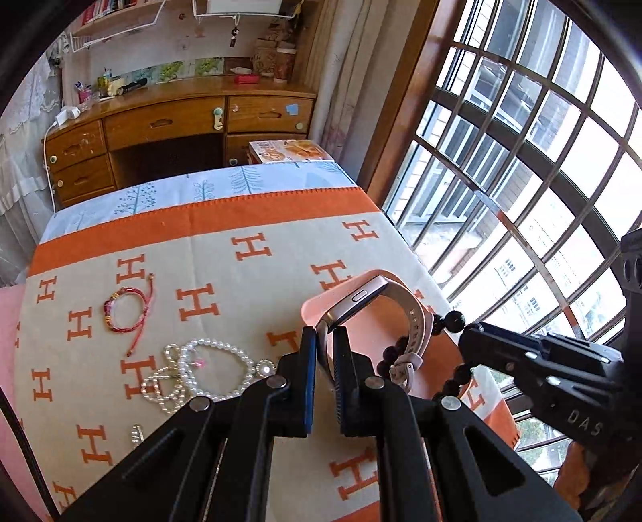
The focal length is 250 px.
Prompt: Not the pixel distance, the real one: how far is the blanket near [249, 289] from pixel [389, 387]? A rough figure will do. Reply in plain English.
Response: It comes to 234 mm.

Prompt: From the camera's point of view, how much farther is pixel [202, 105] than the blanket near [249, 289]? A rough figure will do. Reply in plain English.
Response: by 371 mm

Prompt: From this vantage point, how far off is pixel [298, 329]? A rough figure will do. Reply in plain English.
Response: Pixel [298, 329] sits about 266 mm away.

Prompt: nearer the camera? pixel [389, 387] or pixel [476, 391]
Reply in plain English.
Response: Closer: pixel [389, 387]

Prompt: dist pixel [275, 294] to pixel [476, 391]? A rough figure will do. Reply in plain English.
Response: Looks like 293 mm.

